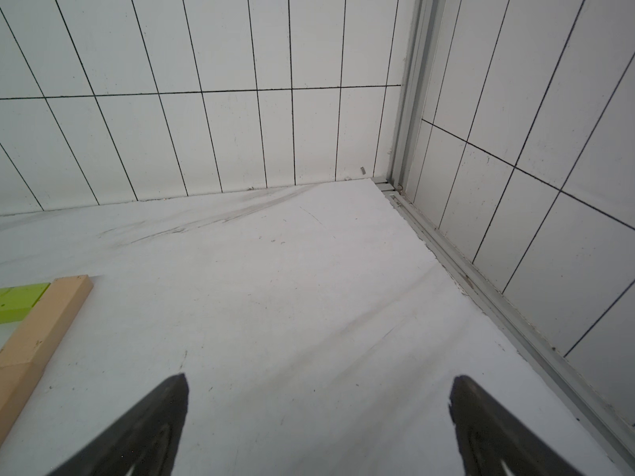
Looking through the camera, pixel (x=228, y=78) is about 38.1 cm away.
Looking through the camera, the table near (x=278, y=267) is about 30.2 cm away.
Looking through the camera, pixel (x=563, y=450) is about 17.1 cm away.
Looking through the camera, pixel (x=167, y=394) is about 8.4 cm away.
